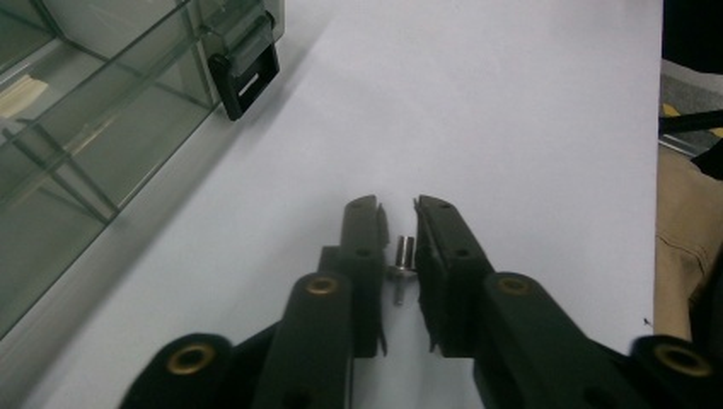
(1) How much distance separates the camera from the black latch located at [244, 70]? In cm, please. No need to be exact. Answer in a sentence.
Solution: The depth is 11 cm.
(2) From the camera's point of view, is the spot at pixel [490, 149] more than 6 cm away?
Solution: Yes.
(3) Distance, the spot at pixel [490, 149] to the spot at pixel [205, 33]? In cm, please. No need to be exact. Answer in a sentence.
Solution: They're about 10 cm apart.
(4) Along the camera's optical axis, how much farther is the spot at pixel [486, 181] than the spot at pixel [497, 299]? In cm, please. No need to be exact. Tell me briefly.
Solution: Around 7 cm deeper.
(5) distance camera the spot at pixel [263, 96]
In cm, please. No need to be exact. Tell me briefly.
Solution: 13 cm, roughly.
(6) Report the depth value at the spot at pixel [543, 355]. In cm, please. No need to be exact. Tell me briefly.
Solution: Looks like 5 cm.
(7) From the black latch located at [244, 70], how far is the spot at pixel [497, 299]? In cm, please. No need to be exact. Tell me briefly.
Solution: About 10 cm, straight-line.
